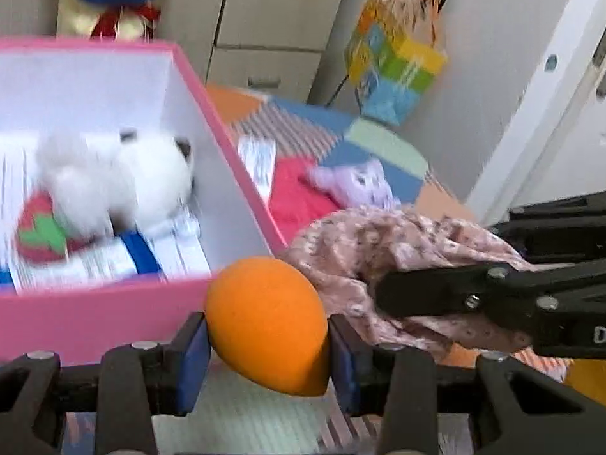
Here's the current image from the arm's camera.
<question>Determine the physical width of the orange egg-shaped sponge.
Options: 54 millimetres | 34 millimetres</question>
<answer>34 millimetres</answer>
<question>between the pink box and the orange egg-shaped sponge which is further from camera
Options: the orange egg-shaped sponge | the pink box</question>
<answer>the pink box</answer>
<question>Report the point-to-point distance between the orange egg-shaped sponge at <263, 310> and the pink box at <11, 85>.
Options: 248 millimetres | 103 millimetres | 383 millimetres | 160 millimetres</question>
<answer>383 millimetres</answer>
